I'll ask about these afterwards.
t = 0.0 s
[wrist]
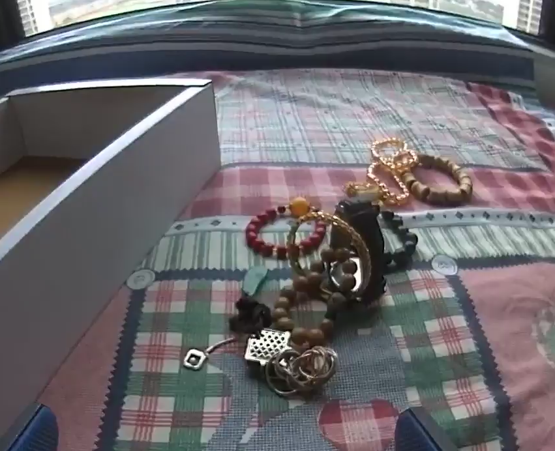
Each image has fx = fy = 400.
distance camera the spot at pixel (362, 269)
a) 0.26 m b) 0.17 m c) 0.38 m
a)
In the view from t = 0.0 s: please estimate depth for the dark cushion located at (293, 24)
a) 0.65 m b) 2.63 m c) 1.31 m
a)
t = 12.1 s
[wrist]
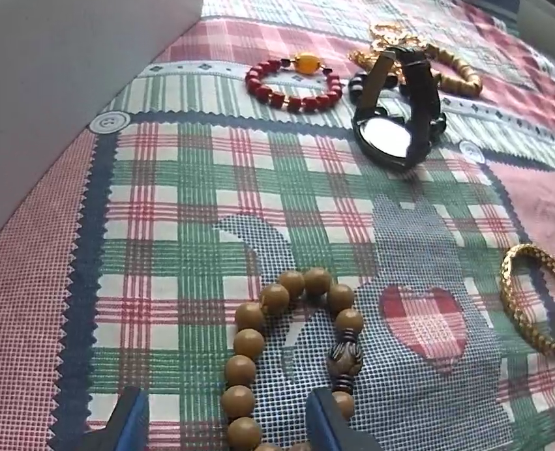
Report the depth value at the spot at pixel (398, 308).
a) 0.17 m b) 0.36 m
a)
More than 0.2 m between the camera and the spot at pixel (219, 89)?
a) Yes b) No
a)
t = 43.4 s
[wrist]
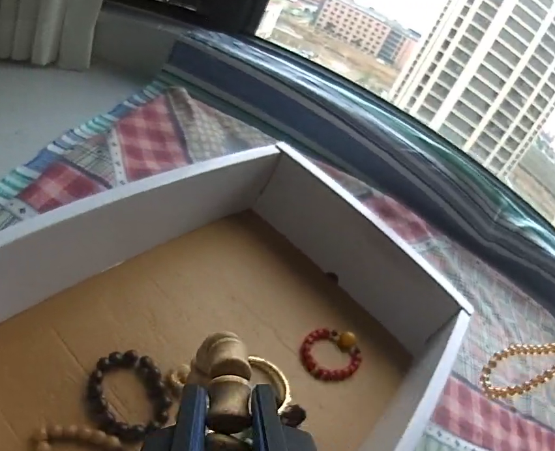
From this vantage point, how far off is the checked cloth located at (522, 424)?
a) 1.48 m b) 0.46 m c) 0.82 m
b)
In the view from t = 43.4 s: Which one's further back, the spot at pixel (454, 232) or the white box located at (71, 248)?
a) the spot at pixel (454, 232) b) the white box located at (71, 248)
a)
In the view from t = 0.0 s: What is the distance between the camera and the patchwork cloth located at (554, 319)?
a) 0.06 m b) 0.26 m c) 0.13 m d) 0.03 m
b)
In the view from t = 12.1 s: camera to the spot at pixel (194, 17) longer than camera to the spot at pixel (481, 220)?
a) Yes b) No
a)
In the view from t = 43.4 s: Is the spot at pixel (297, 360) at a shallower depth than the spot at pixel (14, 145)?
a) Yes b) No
a)
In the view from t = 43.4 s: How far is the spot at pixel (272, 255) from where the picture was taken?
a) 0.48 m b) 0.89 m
a)
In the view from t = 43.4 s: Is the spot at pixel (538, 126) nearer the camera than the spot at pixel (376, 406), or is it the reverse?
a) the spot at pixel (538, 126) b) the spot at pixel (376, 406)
b)
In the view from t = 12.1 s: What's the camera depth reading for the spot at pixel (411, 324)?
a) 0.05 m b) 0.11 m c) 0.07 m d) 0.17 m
d)
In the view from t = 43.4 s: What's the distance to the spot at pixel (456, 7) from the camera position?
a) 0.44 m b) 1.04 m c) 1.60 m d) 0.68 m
d)
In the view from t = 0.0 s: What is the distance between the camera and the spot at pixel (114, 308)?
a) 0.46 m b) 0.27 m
b)
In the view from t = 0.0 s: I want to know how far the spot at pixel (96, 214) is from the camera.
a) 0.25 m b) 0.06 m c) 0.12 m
a)
